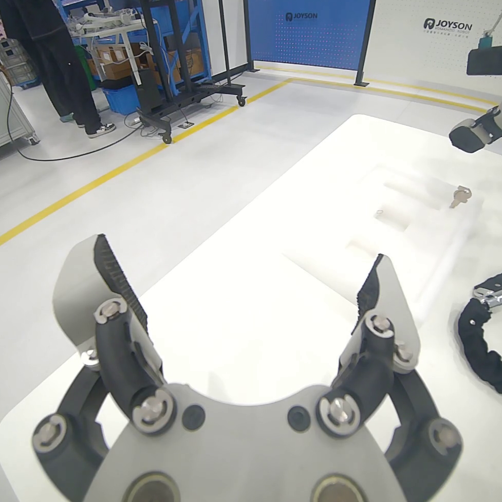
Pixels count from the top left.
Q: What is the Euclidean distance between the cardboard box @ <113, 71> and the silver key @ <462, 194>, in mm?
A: 3003 millimeters
